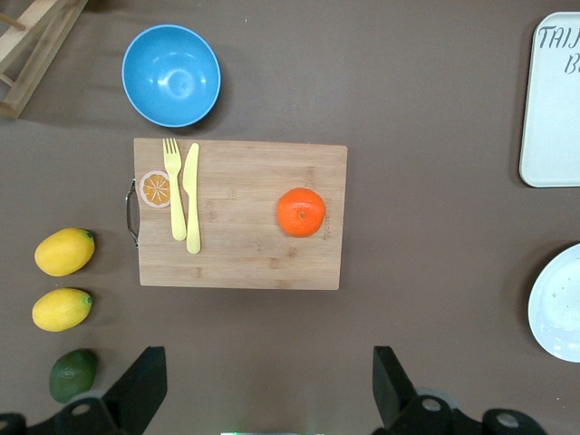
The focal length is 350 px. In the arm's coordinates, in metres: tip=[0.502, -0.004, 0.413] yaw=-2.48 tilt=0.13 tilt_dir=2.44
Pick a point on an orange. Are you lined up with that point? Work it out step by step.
Orange: pixel (301, 210)
Spot straight below the gripper: (279, 212)
Offset right in the picture ≈ 0.031 m
Offset up in the picture ≈ 0.004 m
Picture right, in the arm's axes = (cos(yaw), sin(yaw)) = (cos(-2.48), sin(-2.48)) = (-0.789, -0.614)
Picture up, in the arm's axes = (-sin(yaw), cos(yaw)) = (0.614, -0.789)
Move = offset right × picture right + offset up × picture up = 0.031 × (-0.789, -0.614) + 0.004 × (0.614, -0.789) = (-0.022, -0.022) m
Target = tip + move = (0.502, -0.004) + (-0.022, -0.022) = (0.480, -0.026) m
Distance to move = √((-0.022)² + (-0.022)²) = 0.031 m
Lined up (within 0.02 m)? 0.031 ≥ 0.02, so no
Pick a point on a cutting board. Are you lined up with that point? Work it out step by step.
Cutting board: pixel (246, 253)
Spot straight below the gripper: (279, 212)
Offset right in the picture ≈ -0.055 m
Offset up in the picture ≈ -0.074 m
Picture right, in the arm's axes = (cos(yaw), sin(yaw)) = (cos(-2.48), sin(-2.48)) = (-0.789, -0.614)
Picture up, in the arm's axes = (-sin(yaw), cos(yaw)) = (0.614, -0.789)
Move = offset right × picture right + offset up × picture up = -0.055 × (-0.789, -0.614) + (-0.074) × (0.614, -0.789) = (-0.002, 0.092) m
Target = tip + move = (0.502, -0.004) + (-0.002, 0.092) = (0.500, 0.088) m
Distance to move = √((-0.002)² + 0.092²) = 0.092 m
Lined up (within 0.02 m)? 0.092 ≥ 0.02, so no
